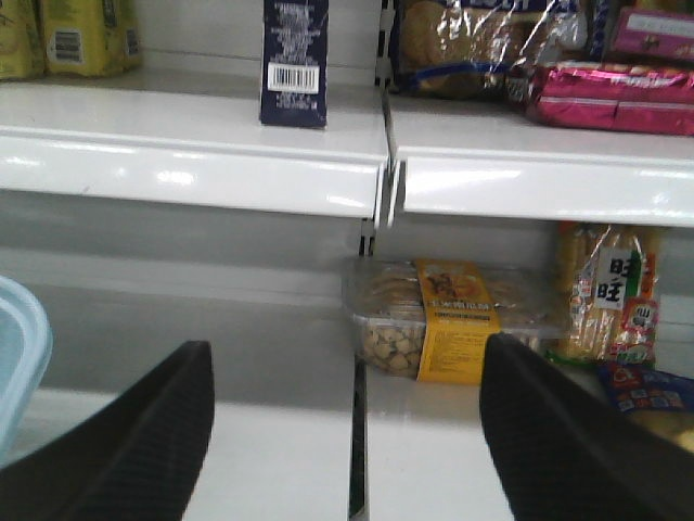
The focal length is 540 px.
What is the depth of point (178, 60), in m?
0.602
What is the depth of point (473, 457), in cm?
49.5
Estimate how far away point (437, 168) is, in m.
0.276
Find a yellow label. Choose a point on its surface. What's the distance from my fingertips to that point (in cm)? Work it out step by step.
Where the fingertips would meet: pixel (346, 375), depth ≈ 12.0 cm
Yellow label: pixel (446, 321), depth ≈ 53.4 cm
Forward = object depth - fingertip depth = 53.4 - 12.0 = 41.4 cm
Right of the fingertips ≈ 9.9 cm
Down from the fingertips ≈ 5.0 cm
Distance = sqrt(forward^2 + right^2 + down^2) = sqrt(41.4^2 + 9.9^2 + 5.0^2) = 42.9 cm
